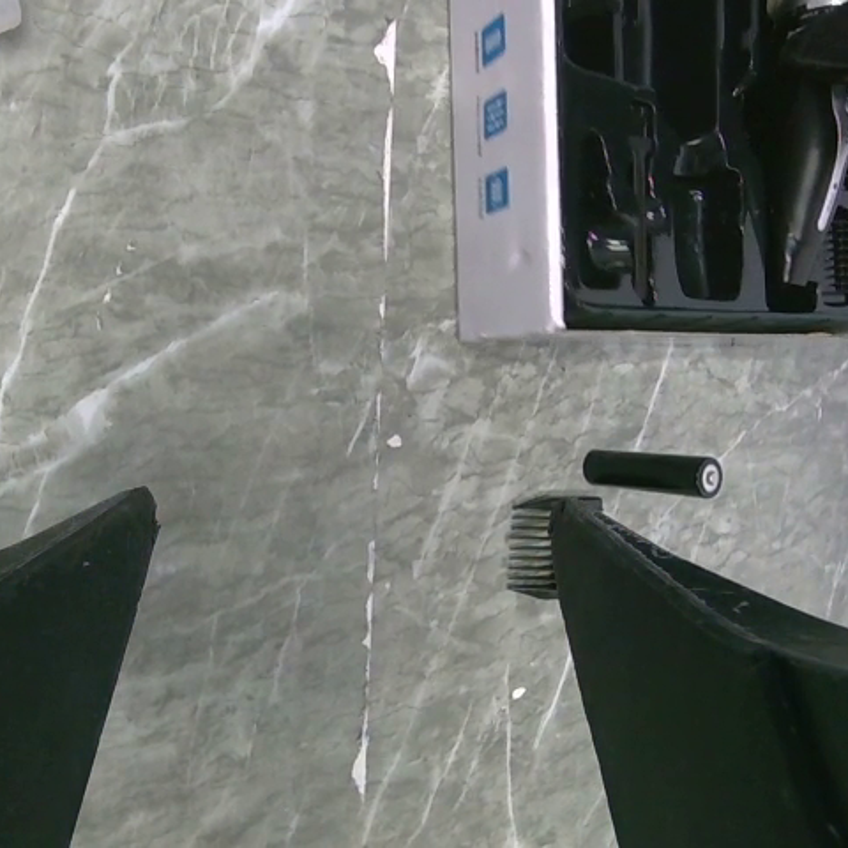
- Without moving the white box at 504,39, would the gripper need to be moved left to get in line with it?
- no
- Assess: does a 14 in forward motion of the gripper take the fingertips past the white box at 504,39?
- yes
